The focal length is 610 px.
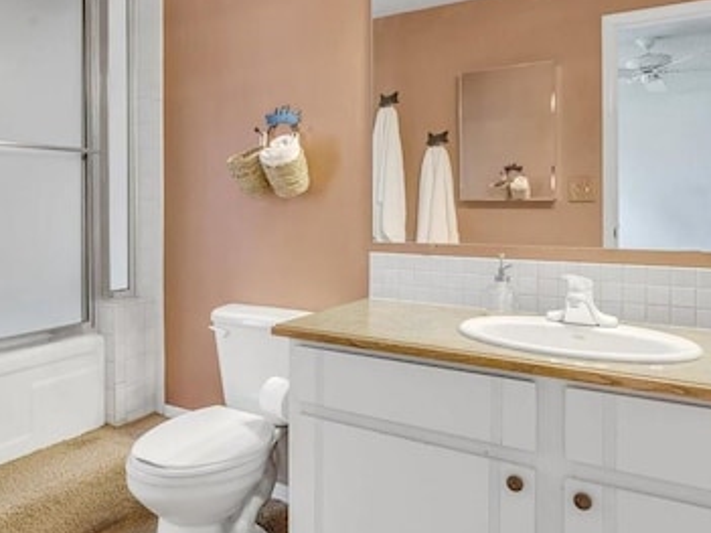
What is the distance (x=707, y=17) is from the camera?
1.73 meters

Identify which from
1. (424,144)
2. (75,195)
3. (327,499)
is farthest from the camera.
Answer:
(75,195)

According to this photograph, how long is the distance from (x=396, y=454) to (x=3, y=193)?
5.56 ft

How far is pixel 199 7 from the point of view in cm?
242

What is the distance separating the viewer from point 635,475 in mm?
1328

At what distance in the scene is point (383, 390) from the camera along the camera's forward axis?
1.53 meters

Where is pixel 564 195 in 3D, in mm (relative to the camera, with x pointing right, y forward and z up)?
(587, 1899, 213)

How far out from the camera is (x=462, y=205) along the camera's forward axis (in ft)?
6.67

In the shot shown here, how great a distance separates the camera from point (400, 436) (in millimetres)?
1516

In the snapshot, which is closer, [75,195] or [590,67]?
[590,67]

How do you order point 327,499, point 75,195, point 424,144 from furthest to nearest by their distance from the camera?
point 75,195, point 424,144, point 327,499

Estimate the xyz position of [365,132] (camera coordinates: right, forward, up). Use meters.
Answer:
(0.03, 2.16, 0.48)

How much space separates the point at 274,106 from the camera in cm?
230

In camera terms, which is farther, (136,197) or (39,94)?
(136,197)

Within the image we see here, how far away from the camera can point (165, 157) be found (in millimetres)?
2560

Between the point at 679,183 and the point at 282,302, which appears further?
the point at 282,302

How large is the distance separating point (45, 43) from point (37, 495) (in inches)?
66.9

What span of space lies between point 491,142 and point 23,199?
5.67 feet

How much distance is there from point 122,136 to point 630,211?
6.59 ft

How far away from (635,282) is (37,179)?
82.4 inches

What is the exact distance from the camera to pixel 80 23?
2.36 m

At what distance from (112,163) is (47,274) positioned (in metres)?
0.61

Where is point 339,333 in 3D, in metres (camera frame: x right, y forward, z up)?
(-0.05, 1.56, -0.17)
